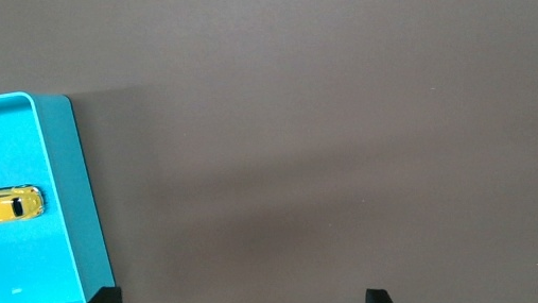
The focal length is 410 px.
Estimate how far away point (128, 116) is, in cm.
56.2
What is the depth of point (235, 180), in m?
0.580
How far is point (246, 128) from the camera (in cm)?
56.6
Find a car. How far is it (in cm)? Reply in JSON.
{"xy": [3, 207], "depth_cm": 54.7}
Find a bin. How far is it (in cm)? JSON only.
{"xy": [79, 201], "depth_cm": 53.7}
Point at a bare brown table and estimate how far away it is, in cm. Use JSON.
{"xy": [353, 94], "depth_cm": 55.8}
